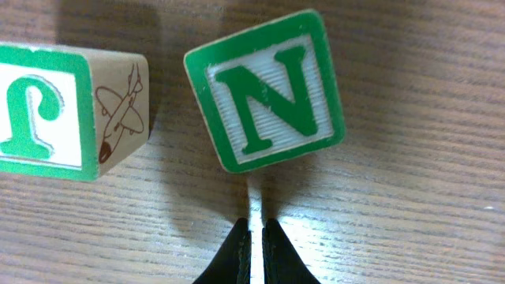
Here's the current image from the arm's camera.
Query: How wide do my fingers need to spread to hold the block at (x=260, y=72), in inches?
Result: Approx. 1.2 in.
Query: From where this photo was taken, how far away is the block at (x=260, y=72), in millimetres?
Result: Approx. 54 mm.
